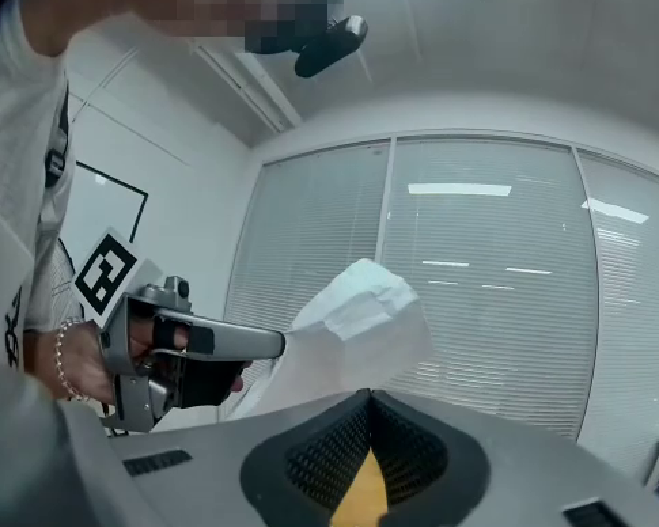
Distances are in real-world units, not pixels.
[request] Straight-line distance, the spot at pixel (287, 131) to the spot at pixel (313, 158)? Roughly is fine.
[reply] Roughly 2 feet.
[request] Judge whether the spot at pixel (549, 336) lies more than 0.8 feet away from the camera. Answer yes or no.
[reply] Yes
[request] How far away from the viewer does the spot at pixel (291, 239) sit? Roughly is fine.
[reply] The depth is 4 feet.
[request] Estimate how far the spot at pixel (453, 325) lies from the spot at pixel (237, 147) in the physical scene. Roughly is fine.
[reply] Estimated: 7 feet.
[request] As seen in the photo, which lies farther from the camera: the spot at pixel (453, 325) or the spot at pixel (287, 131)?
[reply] The spot at pixel (287, 131) lies farther out.
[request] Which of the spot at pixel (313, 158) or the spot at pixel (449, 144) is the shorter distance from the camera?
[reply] Should be the spot at pixel (449, 144).
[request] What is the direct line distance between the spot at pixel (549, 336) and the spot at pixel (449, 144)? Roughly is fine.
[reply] Around 4 feet.
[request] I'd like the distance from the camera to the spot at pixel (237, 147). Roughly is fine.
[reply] Around 6 feet.
